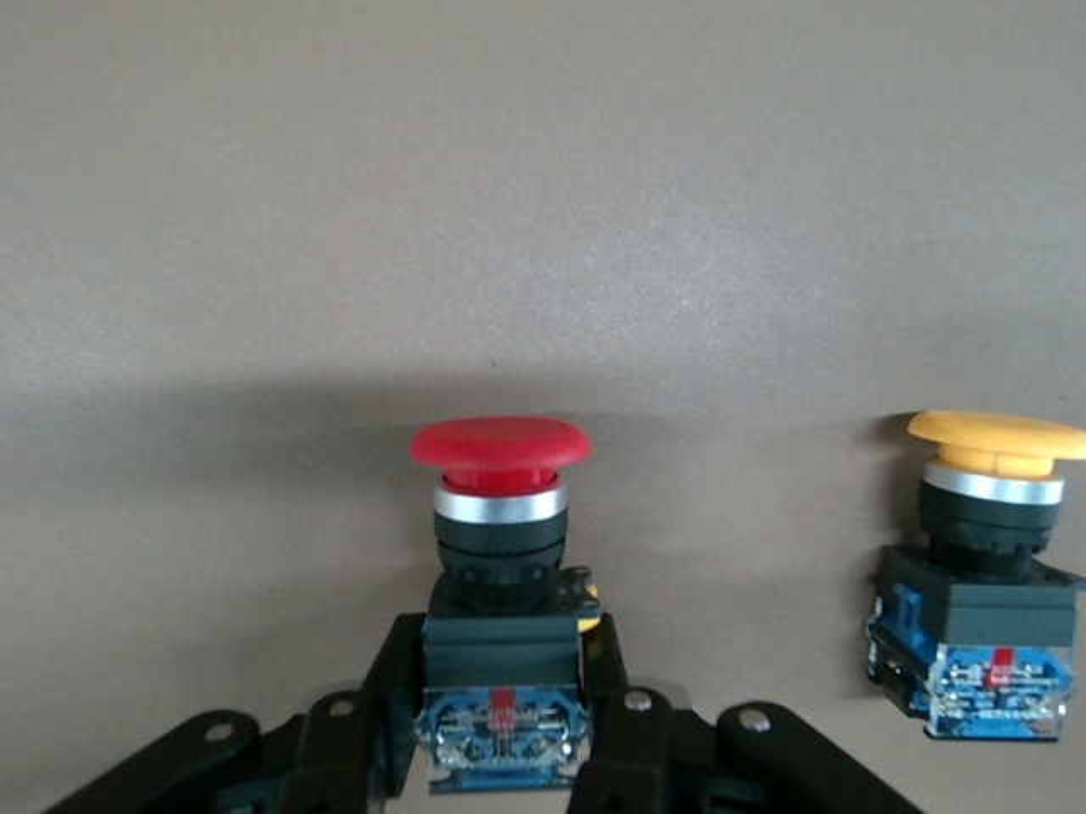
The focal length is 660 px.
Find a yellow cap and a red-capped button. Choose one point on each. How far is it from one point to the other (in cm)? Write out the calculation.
Yellow cap: pixel (993, 445), depth ≈ 15.1 cm
Red-capped button: pixel (496, 457), depth ≈ 13.4 cm
Offset in the image plane ≈ 11.4 cm
Depth offset = 15.1 - 13.4 = 1.7 cm
Distance = sqrt(offset in the image plane^2 + depth offset^2) = sqrt(11.4^2 + 1.7^2) = 11.5 cm
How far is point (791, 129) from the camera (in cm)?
16.8
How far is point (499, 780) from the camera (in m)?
0.139
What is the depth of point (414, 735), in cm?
14.1
